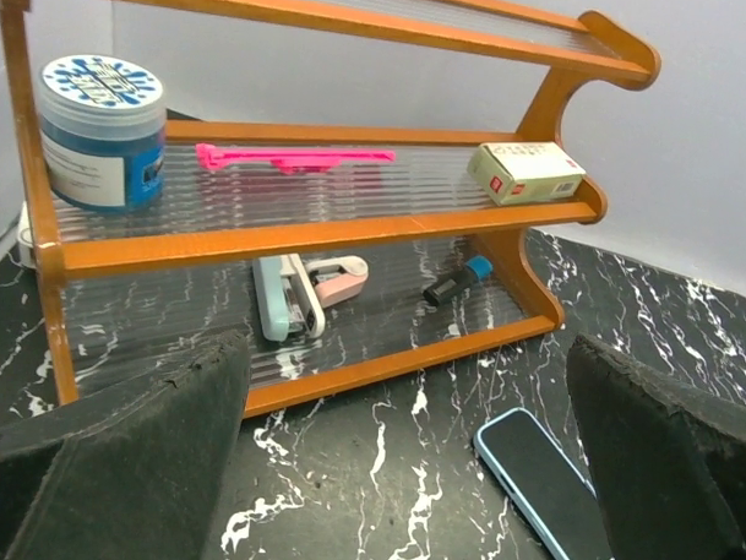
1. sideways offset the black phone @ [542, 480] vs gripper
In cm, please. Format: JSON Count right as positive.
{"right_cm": 11.5}
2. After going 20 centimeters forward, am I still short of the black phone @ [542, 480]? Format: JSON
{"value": false}
